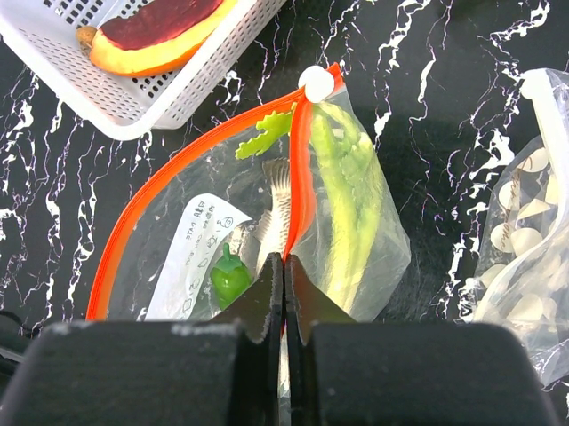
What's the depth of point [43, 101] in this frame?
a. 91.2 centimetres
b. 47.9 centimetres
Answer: b. 47.9 centimetres
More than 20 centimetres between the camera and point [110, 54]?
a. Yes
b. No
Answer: a. Yes
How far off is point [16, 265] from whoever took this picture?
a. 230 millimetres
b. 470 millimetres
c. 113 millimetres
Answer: b. 470 millimetres
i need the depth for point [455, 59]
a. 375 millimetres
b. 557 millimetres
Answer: a. 375 millimetres
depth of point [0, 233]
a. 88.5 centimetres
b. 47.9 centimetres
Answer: b. 47.9 centimetres
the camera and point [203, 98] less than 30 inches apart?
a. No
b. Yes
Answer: b. Yes
